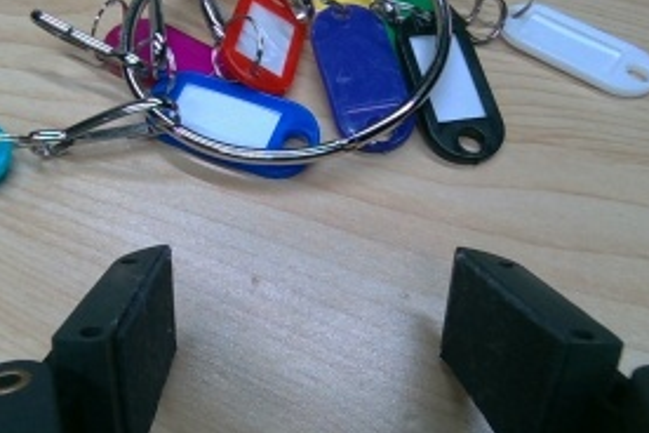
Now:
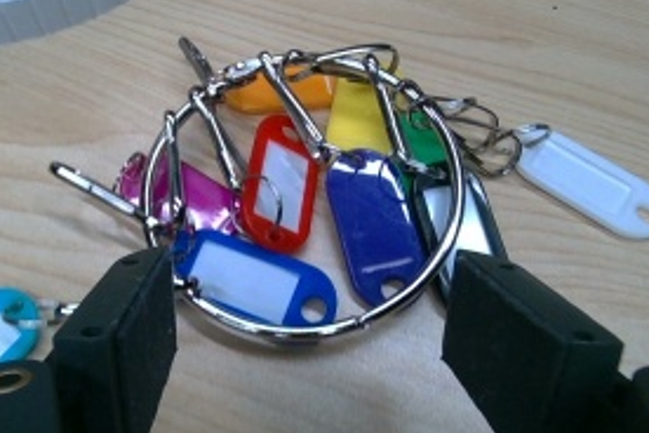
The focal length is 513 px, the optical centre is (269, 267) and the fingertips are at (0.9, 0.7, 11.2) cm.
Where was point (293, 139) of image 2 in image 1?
[279, 5]
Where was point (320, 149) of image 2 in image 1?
[307, 4]
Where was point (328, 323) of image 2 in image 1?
[309, 148]
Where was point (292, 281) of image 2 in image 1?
[274, 118]
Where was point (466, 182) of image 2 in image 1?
[453, 34]
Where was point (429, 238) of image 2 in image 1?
[415, 82]
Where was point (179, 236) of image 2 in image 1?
[160, 76]
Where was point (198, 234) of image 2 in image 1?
[180, 77]
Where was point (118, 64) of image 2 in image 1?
out of view
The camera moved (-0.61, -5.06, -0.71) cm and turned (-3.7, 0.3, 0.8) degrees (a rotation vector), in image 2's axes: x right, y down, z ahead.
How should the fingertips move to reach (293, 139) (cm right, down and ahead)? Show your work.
Match in image 1: (279, 5)
Lens distortion: small
Corrected for the turn = (279, 5) rotated by (3.7, -0.3, -0.8) degrees = (273, -38)
Disparity in y = -38 − 139 = -177 px
Pixels from centre = -38 − 267 = -305 px
Depth = (focal length × move down − pixels from centre × move ahead) / disparity = (513 × (-5.06) − (-305) × (-0.71)) / (-177) = (-2595.78 − 216.55) / (-177) = -2812.33 / (-177) = 15.9 cm
Right of the camera = (x − centre x) × depth / focal length = (293 − 269) × 15.9 / 513 = 0.7 cm
Down from the camera = (y − centre y) × depth / focal length = (139 − 267) × 15.9 / 513 = -4.0 cm
Offset = (right, down, depth) − fingertips = (0.7, -4.0, 15.9) − (0.9, 0.7, 11.2) = (-0.2, -4.7, 4.7) cm
Between the fingers? no
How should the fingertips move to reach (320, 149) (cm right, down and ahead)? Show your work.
Match in image 1: (307, 4)
Lens distortion: small
Corrected for the turn = (307, 4) rotated by (3.7, -0.3, -0.8) degrees = (302, -40)
Disparity in y = -40 − 149 = -189 px
Pixels from centre = -40 − 267 = -307 px
Depth = (focal length × move down − pixels from centre × move ahead) / disparity = (513 × (-5.06) − (-307) × (-0.71)) / (-189) = (-2595.78 − 217.97) / (-189) = -2813.75 / (-189) = 14.9 cm
Right of the camera = (x − centre x) × depth / focal length = (320 − 269) × 14.9 / 513 = 1.5 cm
Down from the camera = (y − centre y) × depth / focal length = (149 − 267) × 14.9 / 513 = -3.4 cm
Offset = (right, down, depth) − fingertips = (1.5, -3.4, 14.9) − (0.9, 0.7, 11.2) = (0.6, -4.1, 3.7) cm
Between the fingers? no
